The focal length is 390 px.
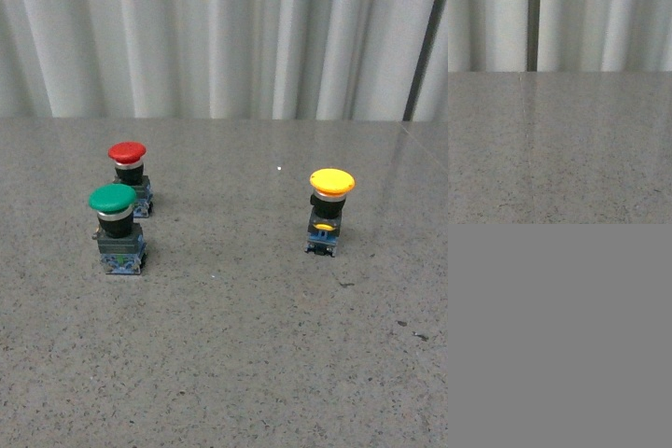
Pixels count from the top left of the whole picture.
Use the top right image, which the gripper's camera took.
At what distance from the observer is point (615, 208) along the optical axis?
0.370 metres

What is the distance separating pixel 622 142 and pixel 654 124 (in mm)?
77

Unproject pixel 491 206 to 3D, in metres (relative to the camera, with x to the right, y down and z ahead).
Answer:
(-0.064, 0.088, 0.352)

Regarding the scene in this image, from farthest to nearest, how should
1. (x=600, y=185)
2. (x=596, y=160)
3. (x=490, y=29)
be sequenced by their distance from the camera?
(x=490, y=29)
(x=596, y=160)
(x=600, y=185)

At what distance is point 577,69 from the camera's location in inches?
30.25

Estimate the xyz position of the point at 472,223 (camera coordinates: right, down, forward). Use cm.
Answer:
(-7.6, 9.8, 32.6)

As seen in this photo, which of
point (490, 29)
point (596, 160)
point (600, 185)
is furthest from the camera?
point (490, 29)

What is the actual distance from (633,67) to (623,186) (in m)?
0.411

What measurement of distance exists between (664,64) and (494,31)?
0.322 meters

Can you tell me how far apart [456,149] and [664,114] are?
0.298 m

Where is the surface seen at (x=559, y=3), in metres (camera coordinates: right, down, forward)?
(-0.005, -0.183, 0.686)

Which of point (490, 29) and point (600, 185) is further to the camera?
point (490, 29)

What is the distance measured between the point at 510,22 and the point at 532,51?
73 mm

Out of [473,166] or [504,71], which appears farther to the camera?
[504,71]

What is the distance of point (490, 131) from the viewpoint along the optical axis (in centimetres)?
48.6

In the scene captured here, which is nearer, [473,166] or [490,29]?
[473,166]

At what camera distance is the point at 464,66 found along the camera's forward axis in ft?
2.334

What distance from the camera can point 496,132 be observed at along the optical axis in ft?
1.599

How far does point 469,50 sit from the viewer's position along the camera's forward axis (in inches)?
28.02

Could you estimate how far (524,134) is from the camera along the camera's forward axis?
488 mm

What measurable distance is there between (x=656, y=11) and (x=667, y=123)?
0.272m

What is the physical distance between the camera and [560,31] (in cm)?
70.8

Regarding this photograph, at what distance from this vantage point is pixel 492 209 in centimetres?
34.8
